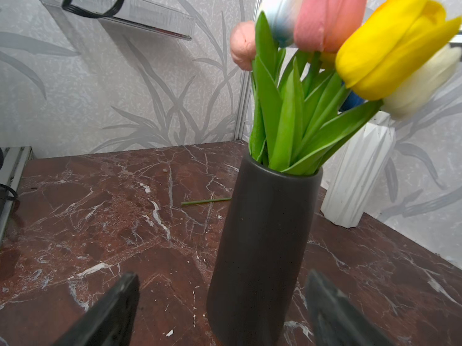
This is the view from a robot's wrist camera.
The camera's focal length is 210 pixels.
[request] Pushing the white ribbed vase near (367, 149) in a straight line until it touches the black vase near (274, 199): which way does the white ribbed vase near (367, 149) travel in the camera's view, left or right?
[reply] Left
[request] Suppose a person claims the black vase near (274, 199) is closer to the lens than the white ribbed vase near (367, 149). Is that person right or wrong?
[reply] Right
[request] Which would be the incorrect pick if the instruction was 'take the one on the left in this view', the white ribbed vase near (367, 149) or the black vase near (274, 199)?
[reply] The white ribbed vase
